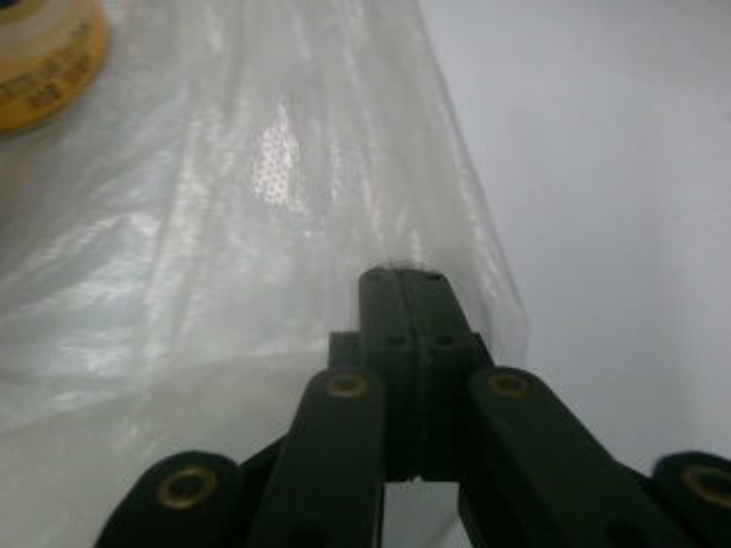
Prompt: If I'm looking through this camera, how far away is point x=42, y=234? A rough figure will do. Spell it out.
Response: Eleven centimetres

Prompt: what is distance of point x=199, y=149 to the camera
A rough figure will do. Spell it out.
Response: Thirteen centimetres

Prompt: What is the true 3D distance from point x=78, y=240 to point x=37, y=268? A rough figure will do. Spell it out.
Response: One centimetre

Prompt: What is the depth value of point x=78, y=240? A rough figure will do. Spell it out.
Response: Ten centimetres

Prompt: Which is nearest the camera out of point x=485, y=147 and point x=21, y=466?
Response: Point x=21, y=466

